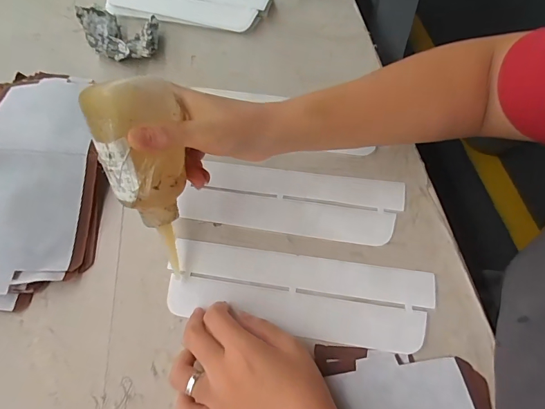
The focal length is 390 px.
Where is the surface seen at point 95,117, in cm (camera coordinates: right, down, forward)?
(-12.2, -6.0, 26.7)

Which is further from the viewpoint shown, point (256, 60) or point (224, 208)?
point (256, 60)

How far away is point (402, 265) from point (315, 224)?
8.4 cm

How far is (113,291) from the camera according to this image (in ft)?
1.128

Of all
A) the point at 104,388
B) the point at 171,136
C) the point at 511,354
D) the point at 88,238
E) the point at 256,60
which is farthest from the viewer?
the point at 256,60

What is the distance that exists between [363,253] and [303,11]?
1.158ft

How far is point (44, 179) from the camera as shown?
37.1 centimetres

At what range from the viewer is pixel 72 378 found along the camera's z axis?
0.310 m

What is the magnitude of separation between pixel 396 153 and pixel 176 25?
0.344m

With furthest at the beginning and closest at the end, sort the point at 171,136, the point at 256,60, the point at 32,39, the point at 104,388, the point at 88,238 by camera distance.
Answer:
the point at 32,39 > the point at 256,60 > the point at 88,238 > the point at 104,388 > the point at 171,136

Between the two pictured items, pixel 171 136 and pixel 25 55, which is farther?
pixel 25 55

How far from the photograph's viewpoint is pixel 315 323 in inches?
12.49

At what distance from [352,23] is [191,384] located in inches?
17.95

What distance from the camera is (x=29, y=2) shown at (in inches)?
23.13

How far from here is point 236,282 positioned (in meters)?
0.340

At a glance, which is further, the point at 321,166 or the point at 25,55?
the point at 25,55

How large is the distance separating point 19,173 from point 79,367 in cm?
19.1

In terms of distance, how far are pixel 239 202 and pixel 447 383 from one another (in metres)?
0.230

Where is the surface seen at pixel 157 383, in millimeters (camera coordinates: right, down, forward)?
(-91, 141, 305)

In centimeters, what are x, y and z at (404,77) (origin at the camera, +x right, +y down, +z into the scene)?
(11.2, -10.8, 32.9)

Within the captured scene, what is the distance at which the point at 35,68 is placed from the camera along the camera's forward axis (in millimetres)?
506

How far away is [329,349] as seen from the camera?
307 mm

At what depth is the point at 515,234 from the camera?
1.131 meters
